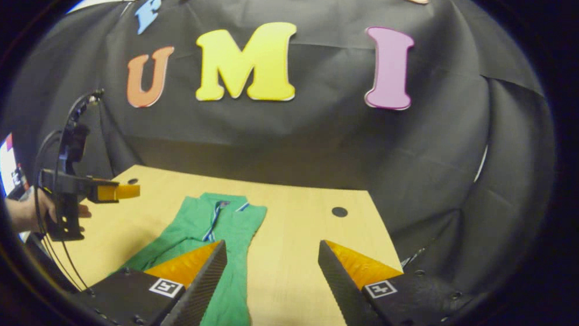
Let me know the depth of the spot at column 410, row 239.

~607 mm

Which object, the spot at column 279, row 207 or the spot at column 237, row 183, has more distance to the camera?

the spot at column 237, row 183

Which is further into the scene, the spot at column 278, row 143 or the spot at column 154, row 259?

the spot at column 278, row 143

